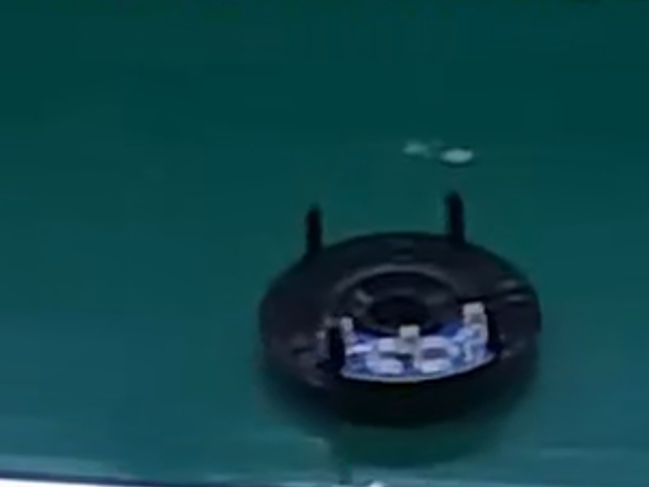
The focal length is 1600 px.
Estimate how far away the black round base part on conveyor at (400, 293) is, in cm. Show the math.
Opposite edges: (257, 313), (541, 313)
Real size ≈ 10.8 cm
Size in pixels = 541 − 257 = 284 px
Distance = focal length × real size / size in pixels = 1600 × 10.8 / 284 = 60.8 cm
